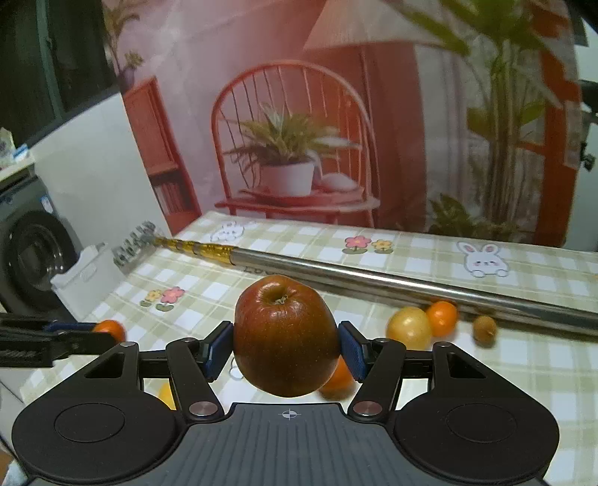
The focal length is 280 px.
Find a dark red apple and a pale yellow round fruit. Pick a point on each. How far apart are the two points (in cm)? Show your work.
Dark red apple: pixel (286, 335), depth ≈ 11.4 cm
Pale yellow round fruit: pixel (409, 328), depth ≈ 22.8 cm
Offset in the image plane ≈ 11.3 cm
Depth offset = 22.8 - 11.4 = 11.4 cm
Straight-line distance = √(offset in the image plane² + depth offset²) = √(11.3² + 11.4²) = 16.1 cm
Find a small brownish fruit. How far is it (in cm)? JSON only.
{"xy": [484, 329], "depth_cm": 21.7}
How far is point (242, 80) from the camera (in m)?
0.534
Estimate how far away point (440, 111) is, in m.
0.423
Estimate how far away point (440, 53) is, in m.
0.348
